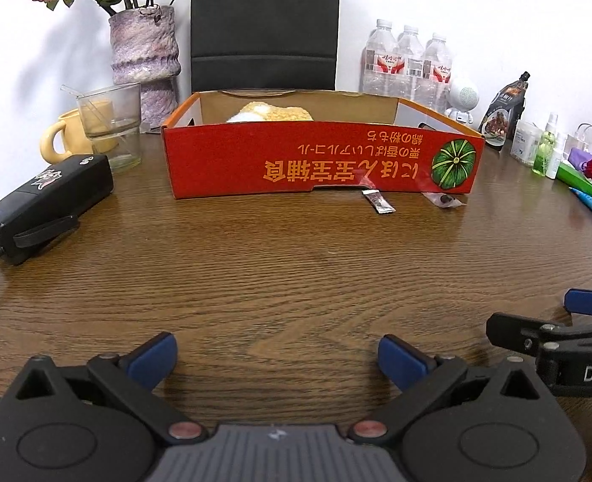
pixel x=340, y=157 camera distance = 28.5 cm
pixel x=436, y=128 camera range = 38.6 cm
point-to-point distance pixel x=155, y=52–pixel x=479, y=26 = 73.4 cm
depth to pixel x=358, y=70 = 61.8 cm
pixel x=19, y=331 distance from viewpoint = 14.3 cm
